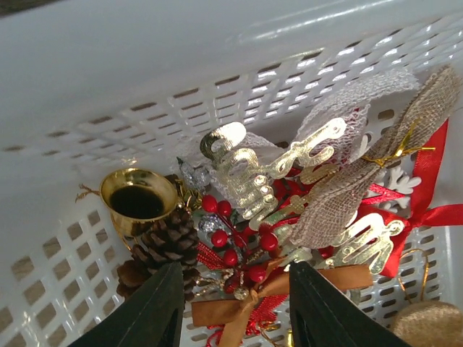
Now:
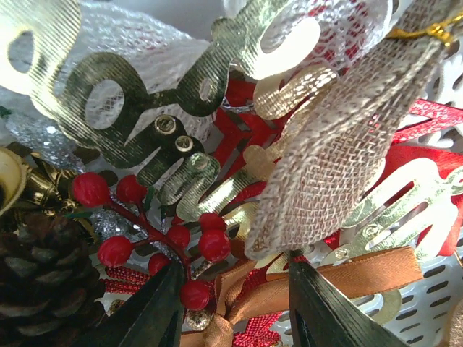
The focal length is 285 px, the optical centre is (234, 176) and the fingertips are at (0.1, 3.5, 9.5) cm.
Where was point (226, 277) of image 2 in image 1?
[268, 264]
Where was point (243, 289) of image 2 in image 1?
[268, 277]
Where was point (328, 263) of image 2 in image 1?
[321, 267]
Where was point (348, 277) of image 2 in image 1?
[332, 277]
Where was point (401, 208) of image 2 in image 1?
[364, 239]
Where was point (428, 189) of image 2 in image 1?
[378, 230]
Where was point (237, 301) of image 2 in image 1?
[263, 284]
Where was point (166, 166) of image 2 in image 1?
[253, 199]
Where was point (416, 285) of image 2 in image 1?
[373, 287]
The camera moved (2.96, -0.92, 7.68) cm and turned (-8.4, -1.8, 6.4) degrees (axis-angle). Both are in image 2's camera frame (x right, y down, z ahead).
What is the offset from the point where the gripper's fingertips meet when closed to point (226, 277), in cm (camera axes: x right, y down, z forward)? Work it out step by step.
In image 1: (268, 264)
Lens distortion: small
Corrected for the turn = (268, 264) rotated by (8.4, 1.8, -6.4) degrees = (283, 216)
Disparity in y = 216 - 277 = -61 px
Pixels from centre = 216 - 176 = 40 px
Depth = (focal length × move down - pixels from centre × move ahead) / disparity = (285 × (-0.92) - 40 × 7.68) / (-61) = (-262.2 - 307.2) / (-61) = -569.4 / (-61) = 9.3 cm
Right of the camera = (x - centre x) × depth / focal length = (226 - 234) × 9.3 / 285 = -0.3 cm
Down from the camera = (y - centre y) × depth / focal length = (277 - 176) × 9.3 / 285 = 3.3 cm
From the fingertips = (right, down, depth) - fingertips = (-0.3, 3.3, 9.3) - (0.1, 3.5, 9.5) = (-0.4, -0.2, -0.2) cm
Would the fingertips close on that exact spot? yes
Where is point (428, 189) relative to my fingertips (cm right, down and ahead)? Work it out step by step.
In image 1: (378, 230)
Lens distortion: small
Corrected for the turn = (378, 230) rotated by (8.4, 1.8, -6.4) degrees = (390, 171)
Disparity in x = 390 - 428 = -38 px
Pixels from centre = 390 - 234 = 156 px
Depth = (focal length × move right - pixels from centre × move ahead) / disparity = (285 × 2.96 - 156 × 7.68) / (-38) = (843.6 - 1198.08) / (-38) = -354.48 / (-38) = 9.3 cm
Right of the camera = (x - centre x) × depth / focal length = (428 - 234) × 9.3 / 285 = 6.3 cm
Down from the camera = (y - centre y) × depth / focal length = (189 - 176) × 9.3 / 285 = 0.4 cm
From the fingertips = (right, down, depth) - fingertips = (6.3, 0.4, 9.3) - (0.1, 3.5, 9.5) = (6.2, -3.1, -0.2) cm
Would the fingertips close on that exact spot? no
